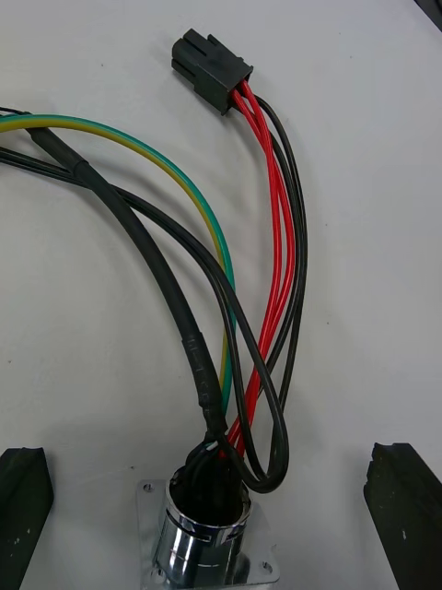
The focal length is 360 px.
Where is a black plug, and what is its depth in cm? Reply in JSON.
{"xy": [211, 68], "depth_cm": 11.8}
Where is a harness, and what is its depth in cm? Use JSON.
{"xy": [230, 277], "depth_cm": 11.1}
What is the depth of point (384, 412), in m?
0.12
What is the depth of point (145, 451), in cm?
10.6
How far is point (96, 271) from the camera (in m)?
0.11
